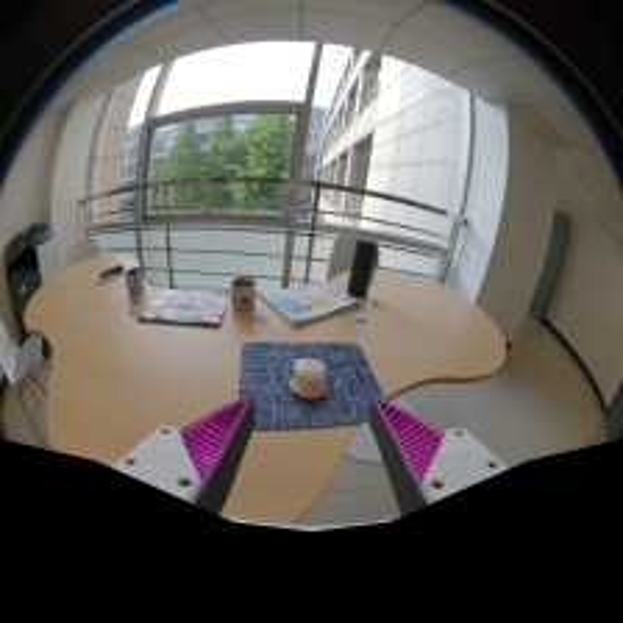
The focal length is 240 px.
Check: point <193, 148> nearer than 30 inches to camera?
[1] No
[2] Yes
[1] No
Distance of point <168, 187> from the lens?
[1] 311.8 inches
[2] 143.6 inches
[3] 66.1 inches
[3] 66.1 inches
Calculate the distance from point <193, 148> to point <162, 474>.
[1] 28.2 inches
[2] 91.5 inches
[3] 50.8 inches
[2] 91.5 inches
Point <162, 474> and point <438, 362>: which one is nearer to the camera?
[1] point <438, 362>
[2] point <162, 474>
[2] point <162, 474>
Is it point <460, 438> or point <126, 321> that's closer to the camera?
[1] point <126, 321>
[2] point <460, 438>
[2] point <460, 438>
